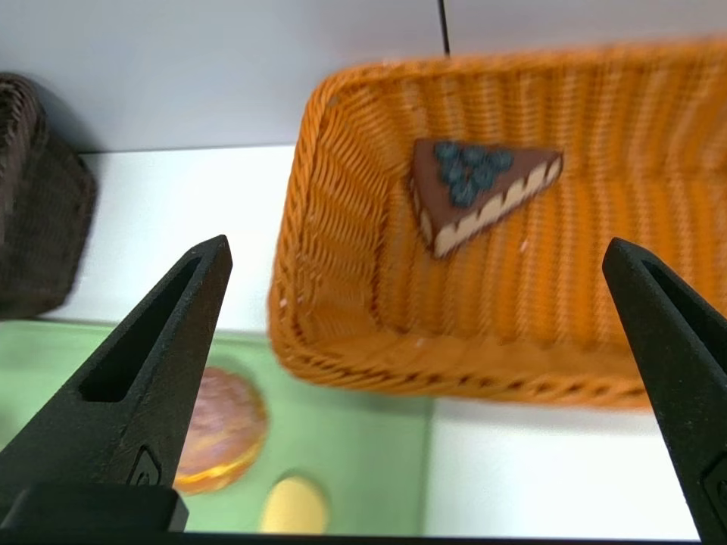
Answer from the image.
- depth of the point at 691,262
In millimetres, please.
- 291 mm
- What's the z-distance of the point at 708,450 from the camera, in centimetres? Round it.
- 8 cm
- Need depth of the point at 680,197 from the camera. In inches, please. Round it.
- 12 in
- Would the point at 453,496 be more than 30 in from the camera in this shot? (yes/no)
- No
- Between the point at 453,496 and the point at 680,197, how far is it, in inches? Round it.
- 9 in
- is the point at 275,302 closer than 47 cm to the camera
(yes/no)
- Yes
